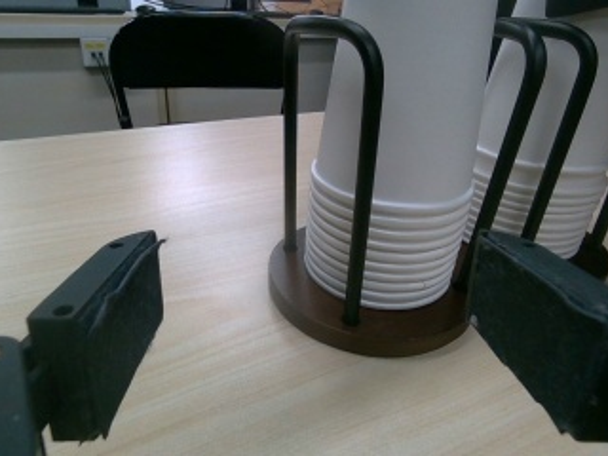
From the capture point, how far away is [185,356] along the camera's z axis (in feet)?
0.573

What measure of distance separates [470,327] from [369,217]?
0.081 meters

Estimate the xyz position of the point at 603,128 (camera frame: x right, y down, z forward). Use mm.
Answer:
(144, -48, 210)

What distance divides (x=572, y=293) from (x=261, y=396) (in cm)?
12.1

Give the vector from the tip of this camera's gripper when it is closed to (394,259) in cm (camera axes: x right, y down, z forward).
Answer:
(3.7, 0.6, 6.5)

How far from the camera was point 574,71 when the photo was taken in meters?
0.195

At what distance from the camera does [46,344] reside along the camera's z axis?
6.0cm

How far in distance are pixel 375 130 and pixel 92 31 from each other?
1414 mm

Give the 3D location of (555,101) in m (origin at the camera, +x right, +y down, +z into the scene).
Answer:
(0.118, -0.060, 0.203)

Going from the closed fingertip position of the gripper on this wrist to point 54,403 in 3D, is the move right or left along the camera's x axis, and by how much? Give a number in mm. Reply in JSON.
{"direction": "left", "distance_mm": 40}

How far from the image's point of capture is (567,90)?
19.9 centimetres

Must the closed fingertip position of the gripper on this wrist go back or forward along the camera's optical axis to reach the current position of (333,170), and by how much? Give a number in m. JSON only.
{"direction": "forward", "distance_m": 0.063}

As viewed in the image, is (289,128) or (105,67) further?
(105,67)

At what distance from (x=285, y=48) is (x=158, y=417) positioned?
6.26 inches

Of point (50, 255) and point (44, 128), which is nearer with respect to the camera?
point (50, 255)

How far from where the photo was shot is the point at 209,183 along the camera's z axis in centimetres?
34.2

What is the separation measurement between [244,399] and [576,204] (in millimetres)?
189

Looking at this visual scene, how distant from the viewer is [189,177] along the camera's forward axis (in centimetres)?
35.1

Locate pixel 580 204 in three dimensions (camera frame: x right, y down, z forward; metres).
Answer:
(0.140, -0.012, 0.219)

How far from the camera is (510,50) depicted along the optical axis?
0.219 meters

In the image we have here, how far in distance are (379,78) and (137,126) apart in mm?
1504

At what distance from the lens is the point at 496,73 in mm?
227

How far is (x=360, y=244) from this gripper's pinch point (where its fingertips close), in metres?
0.054

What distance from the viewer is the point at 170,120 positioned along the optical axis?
59.77 inches

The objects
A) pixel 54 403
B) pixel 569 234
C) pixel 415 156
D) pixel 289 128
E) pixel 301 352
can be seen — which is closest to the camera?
pixel 54 403

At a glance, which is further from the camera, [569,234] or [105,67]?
[105,67]

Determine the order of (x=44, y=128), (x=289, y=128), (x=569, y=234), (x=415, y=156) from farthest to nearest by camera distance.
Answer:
(x=44, y=128), (x=569, y=234), (x=289, y=128), (x=415, y=156)
